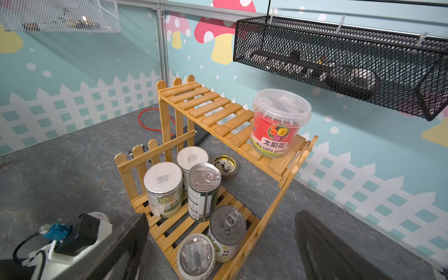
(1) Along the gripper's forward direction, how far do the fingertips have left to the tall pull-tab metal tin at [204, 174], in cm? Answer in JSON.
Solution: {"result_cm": 22.4}
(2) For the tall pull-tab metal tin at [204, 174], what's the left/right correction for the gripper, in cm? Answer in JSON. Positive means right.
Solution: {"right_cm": -4.0}
